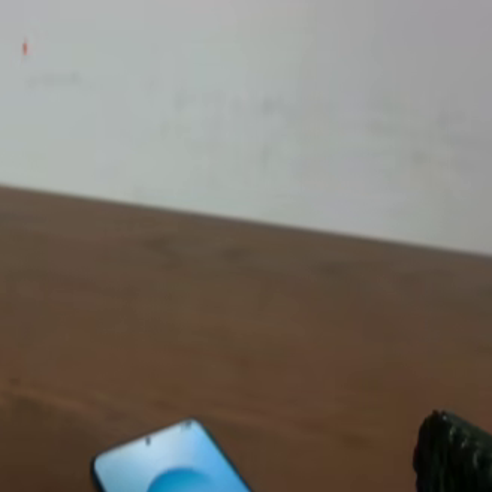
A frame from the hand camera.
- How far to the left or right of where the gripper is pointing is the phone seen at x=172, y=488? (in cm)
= left 1.2
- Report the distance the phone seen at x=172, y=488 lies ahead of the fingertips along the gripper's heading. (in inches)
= 4.5
